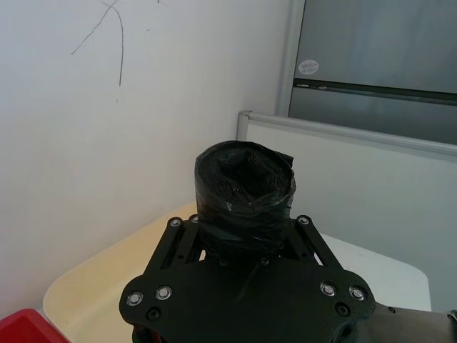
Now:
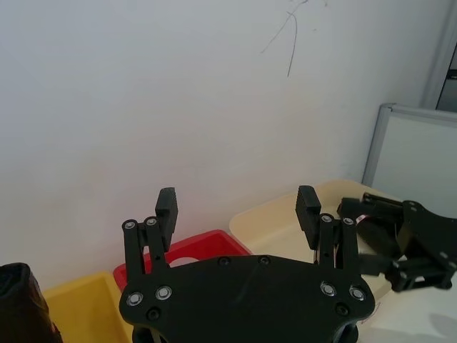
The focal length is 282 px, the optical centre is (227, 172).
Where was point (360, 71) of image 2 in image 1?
[212, 79]
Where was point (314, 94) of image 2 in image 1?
[161, 106]
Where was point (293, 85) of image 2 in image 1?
[130, 96]
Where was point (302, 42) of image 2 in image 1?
[133, 43]
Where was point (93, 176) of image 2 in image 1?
out of view
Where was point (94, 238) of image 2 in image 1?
out of view
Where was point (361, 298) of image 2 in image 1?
on the gripper
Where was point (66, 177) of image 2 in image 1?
out of view
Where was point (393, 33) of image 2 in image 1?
[240, 40]
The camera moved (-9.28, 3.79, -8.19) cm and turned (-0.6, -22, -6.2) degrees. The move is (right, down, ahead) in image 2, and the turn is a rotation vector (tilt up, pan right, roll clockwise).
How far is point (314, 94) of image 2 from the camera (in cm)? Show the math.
Same point in image 1: (161, 106)
Lens distortion: small
Without the rotation = (161, 106) rotated by (0.6, 22, 6.2) degrees = (278, 103)
Disparity in x = 278 - 314 = -36 px
Pixels from centre = 278 - 227 = 51 px
Depth = (focal length × move right - pixels from centre × move ahead) / disparity = (282 × (-9.28) - 51 × (-8.19)) / (-36) = (-2616.96 - (-417.69)) / (-36) = -2199.27 / (-36) = 61.1 cm
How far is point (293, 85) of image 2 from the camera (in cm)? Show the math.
Same point in image 1: (130, 96)
Lens distortion: small
Without the rotation = (130, 96) rotated by (0.6, 22, 6.2) degrees = (250, 93)
Disparity in x = 250 - 293 = -43 px
Pixels from centre = 250 - 227 = 23 px
Depth = (focal length × move right - pixels from centre × move ahead) / disparity = (282 × (-9.28) - 23 × (-8.19)) / (-43) = (-2616.96 - (-188.37)) / (-43) = -2428.59 / (-43) = 56.5 cm
